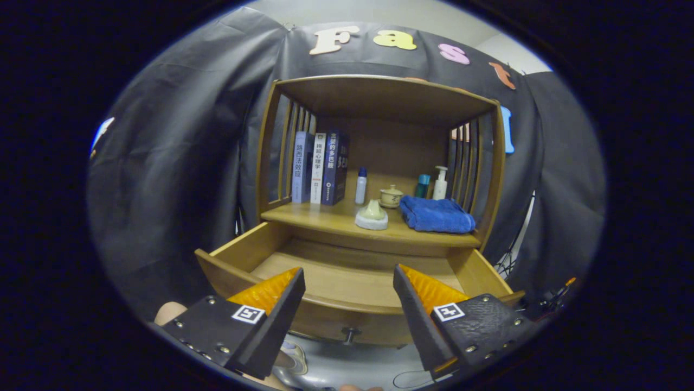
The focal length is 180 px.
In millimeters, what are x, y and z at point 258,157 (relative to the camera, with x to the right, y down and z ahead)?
(-212, -119, 354)

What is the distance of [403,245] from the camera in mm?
481

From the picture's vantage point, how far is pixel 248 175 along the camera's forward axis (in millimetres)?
689

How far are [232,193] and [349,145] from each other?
0.553 m

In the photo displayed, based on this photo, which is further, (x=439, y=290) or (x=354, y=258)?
(x=354, y=258)

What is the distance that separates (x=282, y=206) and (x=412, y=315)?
46.7 centimetres

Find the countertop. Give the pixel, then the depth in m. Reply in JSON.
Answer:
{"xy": [336, 220], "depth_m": 0.421}

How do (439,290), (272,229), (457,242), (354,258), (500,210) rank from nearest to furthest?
(439,290)
(457,242)
(272,229)
(354,258)
(500,210)

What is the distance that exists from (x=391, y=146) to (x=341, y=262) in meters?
0.501

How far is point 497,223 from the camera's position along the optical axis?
666 mm

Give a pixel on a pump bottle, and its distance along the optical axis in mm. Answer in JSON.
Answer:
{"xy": [440, 182], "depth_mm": 553}

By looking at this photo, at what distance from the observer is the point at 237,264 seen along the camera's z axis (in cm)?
29.4

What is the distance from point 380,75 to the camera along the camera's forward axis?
0.592 meters

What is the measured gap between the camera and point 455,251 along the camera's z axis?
41.7 centimetres

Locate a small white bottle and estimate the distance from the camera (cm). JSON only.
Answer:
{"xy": [361, 185], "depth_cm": 59.3}

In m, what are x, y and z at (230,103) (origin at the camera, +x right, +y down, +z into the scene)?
(-0.506, -0.470, 0.490)

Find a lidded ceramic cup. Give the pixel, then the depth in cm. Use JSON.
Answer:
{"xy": [391, 196], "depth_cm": 56.2}

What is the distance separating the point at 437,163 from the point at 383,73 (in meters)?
0.532

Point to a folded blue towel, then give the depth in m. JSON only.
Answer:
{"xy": [437, 215], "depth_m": 0.377}

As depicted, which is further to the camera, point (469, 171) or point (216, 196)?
point (216, 196)

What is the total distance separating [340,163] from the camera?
567 millimetres

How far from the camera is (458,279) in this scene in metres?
0.354
